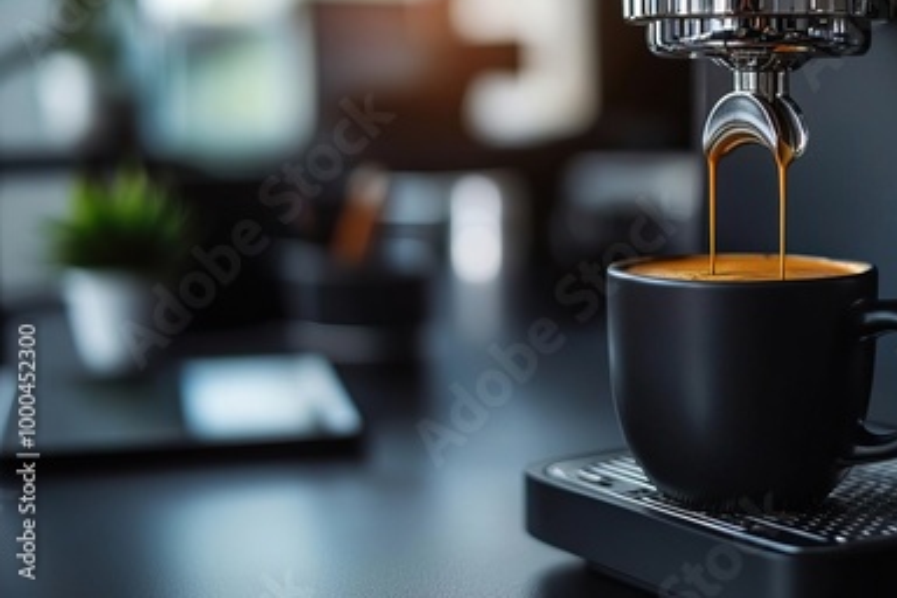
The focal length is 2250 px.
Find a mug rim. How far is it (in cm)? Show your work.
Position in the image: (736, 283)
Edge pixels: (608, 269), (874, 269)
Apparent span = 874 - 608 = 266 px
Actual span: about 7.9 cm
Depth = focal length * actual span / apparent span = 2250 * 7.9 / 266 = 66.8 cm
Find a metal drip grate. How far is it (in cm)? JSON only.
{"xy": [853, 498], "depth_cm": 66.7}
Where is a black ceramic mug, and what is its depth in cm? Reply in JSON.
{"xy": [762, 372], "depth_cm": 63.1}
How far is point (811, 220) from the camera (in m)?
0.768
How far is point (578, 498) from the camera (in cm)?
68.1
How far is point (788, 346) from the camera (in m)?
0.629
